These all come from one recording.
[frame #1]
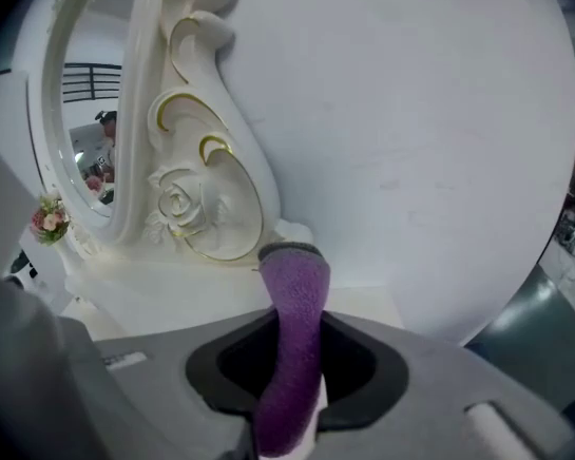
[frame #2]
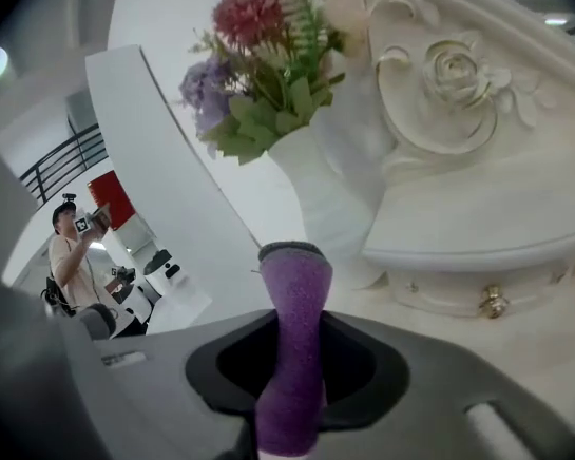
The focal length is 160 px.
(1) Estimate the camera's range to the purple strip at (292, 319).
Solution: 8.7 cm.
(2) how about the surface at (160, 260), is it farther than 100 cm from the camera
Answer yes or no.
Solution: Yes.
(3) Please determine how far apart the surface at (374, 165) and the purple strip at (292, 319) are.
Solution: 20.6 cm.
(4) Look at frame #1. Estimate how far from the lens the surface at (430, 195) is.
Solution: 14.1 cm.
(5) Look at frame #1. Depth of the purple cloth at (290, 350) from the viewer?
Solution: 7.8 cm.
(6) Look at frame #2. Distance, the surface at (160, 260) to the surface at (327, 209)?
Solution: 186.4 cm.
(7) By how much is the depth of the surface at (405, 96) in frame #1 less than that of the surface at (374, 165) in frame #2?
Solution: 8.6 cm.
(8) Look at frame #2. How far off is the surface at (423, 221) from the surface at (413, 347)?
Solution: 9.8 cm.
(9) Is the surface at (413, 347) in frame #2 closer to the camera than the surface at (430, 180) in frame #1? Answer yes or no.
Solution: Yes.
